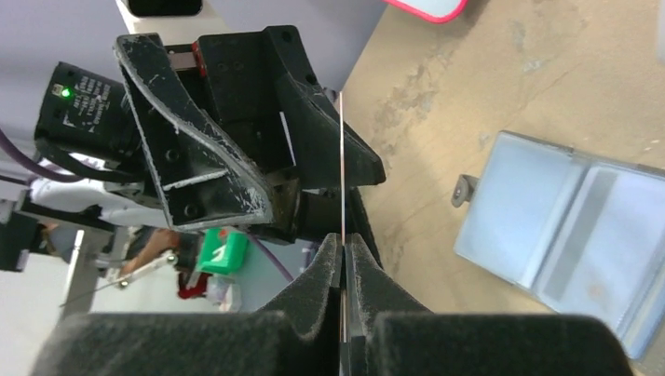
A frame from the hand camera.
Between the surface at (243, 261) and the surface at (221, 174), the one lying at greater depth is the surface at (243, 261).
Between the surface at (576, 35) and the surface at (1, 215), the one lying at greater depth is the surface at (1, 215).
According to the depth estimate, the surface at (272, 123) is 0.250 meters from the camera.
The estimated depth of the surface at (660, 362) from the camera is 0.193 meters.
